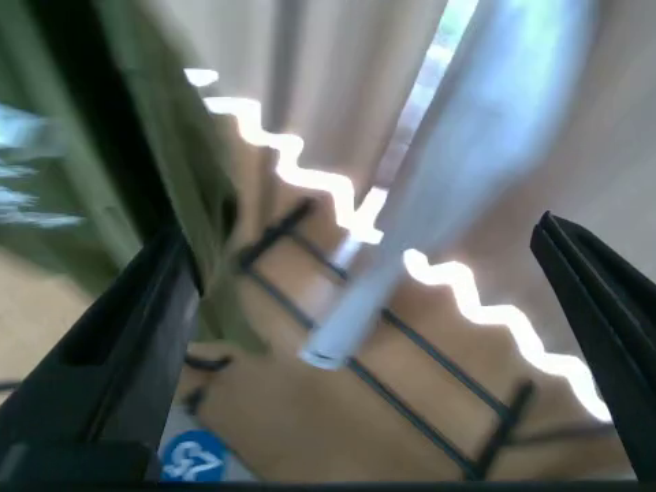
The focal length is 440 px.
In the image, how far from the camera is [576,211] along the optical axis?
73.1 centimetres

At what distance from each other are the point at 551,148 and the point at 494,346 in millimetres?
533

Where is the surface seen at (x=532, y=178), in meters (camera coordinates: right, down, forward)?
(0.349, -0.116, 0.744)

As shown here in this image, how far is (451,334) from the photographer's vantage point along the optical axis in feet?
3.418

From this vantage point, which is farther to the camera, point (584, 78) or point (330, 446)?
point (330, 446)

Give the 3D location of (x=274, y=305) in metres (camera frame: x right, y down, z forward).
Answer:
(-0.123, 0.137, 1.033)

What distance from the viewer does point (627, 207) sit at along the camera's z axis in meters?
0.673

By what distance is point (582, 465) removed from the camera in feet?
3.141

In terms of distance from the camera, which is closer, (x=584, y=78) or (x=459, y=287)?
(x=584, y=78)

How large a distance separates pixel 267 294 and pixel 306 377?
21.0 centimetres

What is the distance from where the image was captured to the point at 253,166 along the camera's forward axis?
1153 mm

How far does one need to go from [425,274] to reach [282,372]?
0.424 metres

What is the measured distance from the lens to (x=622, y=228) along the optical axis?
70.8cm

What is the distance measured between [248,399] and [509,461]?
0.580 metres

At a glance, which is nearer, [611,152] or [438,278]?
[611,152]

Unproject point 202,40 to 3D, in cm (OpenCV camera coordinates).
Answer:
(-26.2, -43.3, 93.8)

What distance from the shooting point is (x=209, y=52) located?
95.4 cm

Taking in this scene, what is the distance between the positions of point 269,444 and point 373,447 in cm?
21.9

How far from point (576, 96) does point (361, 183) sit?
0.477 meters

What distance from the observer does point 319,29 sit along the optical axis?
0.742m

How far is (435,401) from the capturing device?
96.9cm
